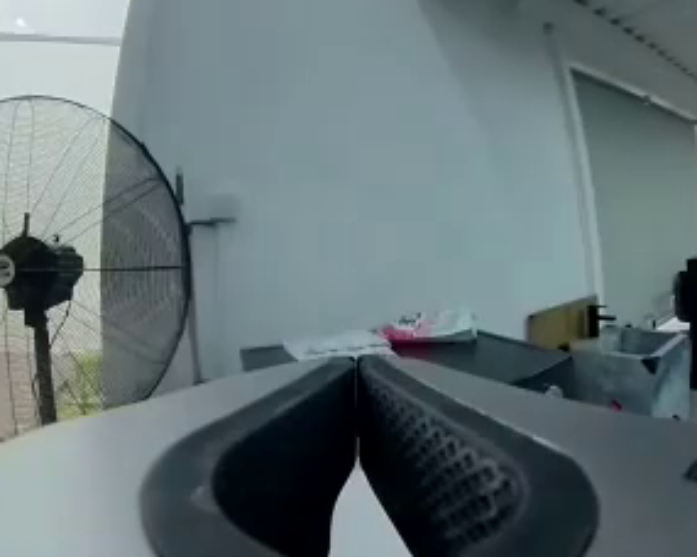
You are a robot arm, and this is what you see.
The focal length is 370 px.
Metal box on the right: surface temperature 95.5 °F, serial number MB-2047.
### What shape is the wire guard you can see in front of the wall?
The wire guard is round.

### Which is closer: point (x=460, y=194), point (x=458, y=338)?
Point (x=458, y=338).

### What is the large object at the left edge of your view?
It is a black fan with a wire cage.

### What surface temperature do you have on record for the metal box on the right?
95.5 °F

### Which one is more in the foreground, the black pedestal fan at (x=35, y=269) or point (x=353, y=94)?
The black pedestal fan at (x=35, y=269).

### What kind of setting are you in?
You are indoors, in a room with a plain pale wall and a work surface in front of you.

